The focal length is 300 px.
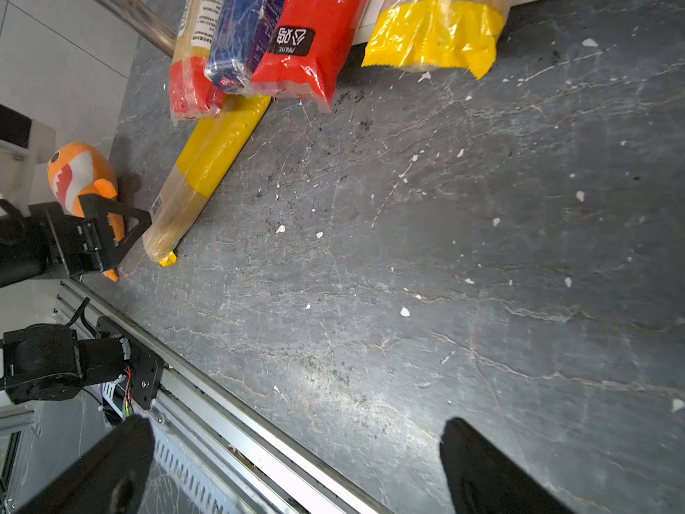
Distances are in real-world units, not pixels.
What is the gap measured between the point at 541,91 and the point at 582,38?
0.128ft

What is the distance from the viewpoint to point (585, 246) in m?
0.23

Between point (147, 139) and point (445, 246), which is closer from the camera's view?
point (445, 246)

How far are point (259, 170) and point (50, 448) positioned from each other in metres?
0.66

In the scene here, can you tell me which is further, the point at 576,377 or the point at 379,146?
the point at 379,146

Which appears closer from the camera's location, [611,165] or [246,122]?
[611,165]

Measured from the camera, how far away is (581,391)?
22.3 cm

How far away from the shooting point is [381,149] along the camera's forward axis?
0.991 feet

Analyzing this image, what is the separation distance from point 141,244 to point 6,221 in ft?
0.81

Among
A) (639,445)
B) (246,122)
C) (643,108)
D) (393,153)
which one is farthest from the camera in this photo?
(246,122)

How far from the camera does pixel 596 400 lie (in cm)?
21.9

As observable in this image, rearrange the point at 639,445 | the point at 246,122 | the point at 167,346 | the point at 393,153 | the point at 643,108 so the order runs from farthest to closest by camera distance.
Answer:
the point at 167,346, the point at 246,122, the point at 393,153, the point at 643,108, the point at 639,445

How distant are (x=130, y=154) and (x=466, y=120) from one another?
56.2 centimetres

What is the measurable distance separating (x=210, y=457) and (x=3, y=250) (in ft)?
0.95

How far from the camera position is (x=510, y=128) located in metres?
0.26

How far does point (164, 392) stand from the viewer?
39.5 centimetres

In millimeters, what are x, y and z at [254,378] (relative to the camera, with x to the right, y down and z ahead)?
(-103, 129, 330)

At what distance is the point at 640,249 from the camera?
0.22 metres

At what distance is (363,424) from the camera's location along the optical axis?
27.6cm

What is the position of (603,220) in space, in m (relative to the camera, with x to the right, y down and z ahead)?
(0.170, -0.023, 0.230)

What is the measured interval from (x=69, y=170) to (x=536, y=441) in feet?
2.17

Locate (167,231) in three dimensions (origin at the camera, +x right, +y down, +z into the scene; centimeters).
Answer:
(-24.3, -3.4, 38.3)

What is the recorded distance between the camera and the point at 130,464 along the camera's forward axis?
0.07 metres
